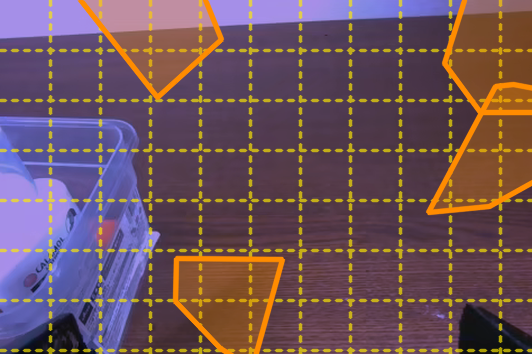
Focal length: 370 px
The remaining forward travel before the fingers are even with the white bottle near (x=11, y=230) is 66 mm.
